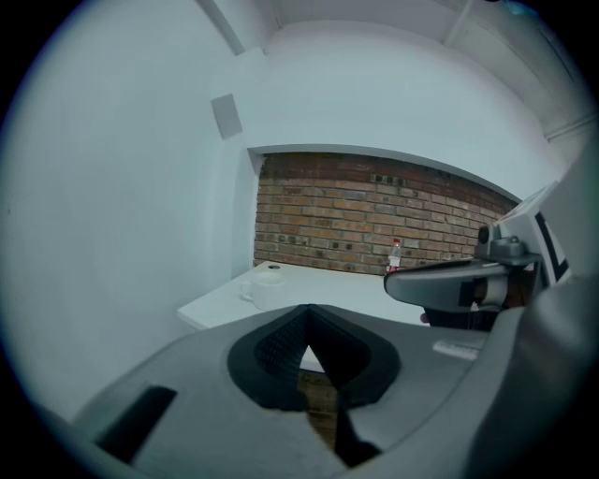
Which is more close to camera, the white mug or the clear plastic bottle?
the white mug
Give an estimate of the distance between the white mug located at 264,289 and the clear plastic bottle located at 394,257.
25.1 inches
